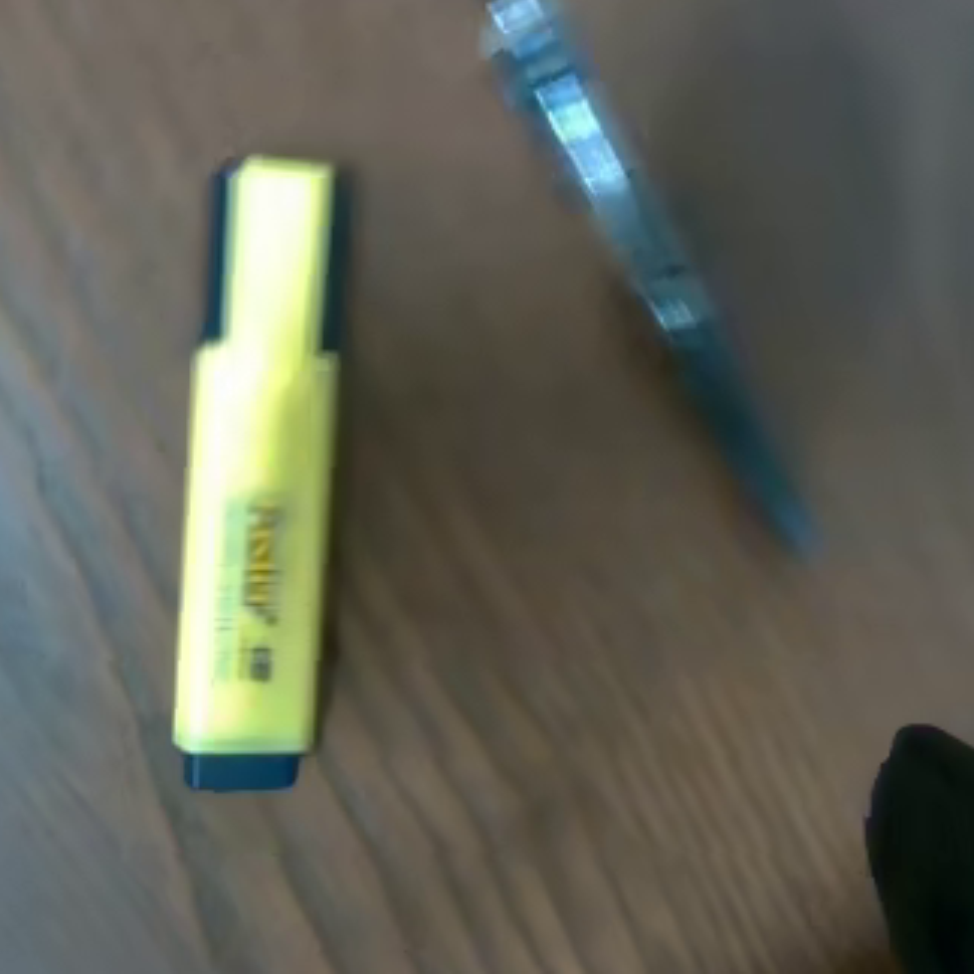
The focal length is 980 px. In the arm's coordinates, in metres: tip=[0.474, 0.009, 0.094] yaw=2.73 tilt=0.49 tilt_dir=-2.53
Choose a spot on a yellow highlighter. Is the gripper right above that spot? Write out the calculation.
Yellow highlighter: at (269, 339)
Spot straight below the gripper: (282, 592)
Offset right in the picture ≈ -0.003 m
Offset up in the picture ≈ 0.046 m
Picture right, in the arm's axes = (cos(yaw), sin(yaw)) = (cos(2.73), sin(2.73)) = (-0.916, 0.400)
Picture up, in the arm's axes = (-sin(yaw), cos(yaw)) = (-0.400, -0.916)
Move = offset right · picture right + offset up · picture up = -0.003 · (-0.916, 0.400) + 0.046 · (-0.400, -0.916) = (-0.016, -0.043) m
Target = tip + move = (0.474, 0.009) + (-0.016, -0.043) = (0.458, -0.034) m
Length of the move = √((-0.016)² + (-0.043)²) = 0.046 m
Lined up (within 0.02 m)? 0.046 ≥ 0.02, so no
